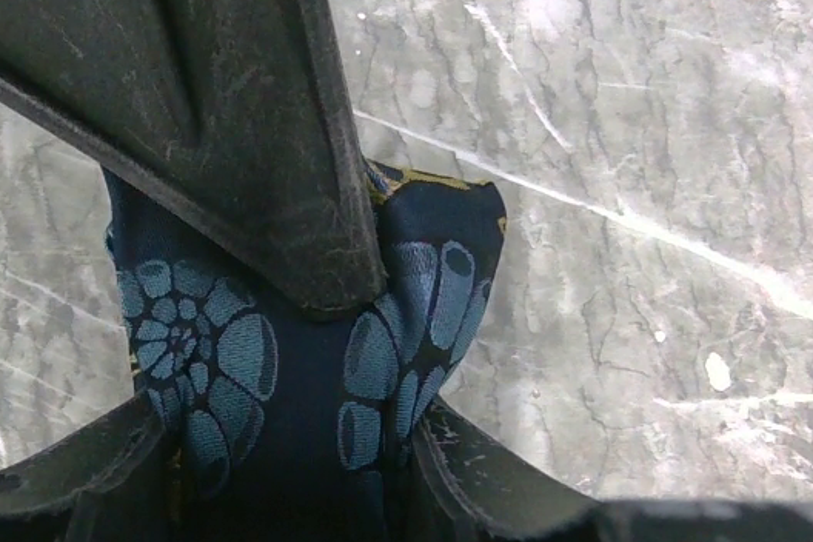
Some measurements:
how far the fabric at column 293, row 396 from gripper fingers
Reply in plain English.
Straight-line range from the fingertips to the fabric at column 293, row 396: 42 mm.
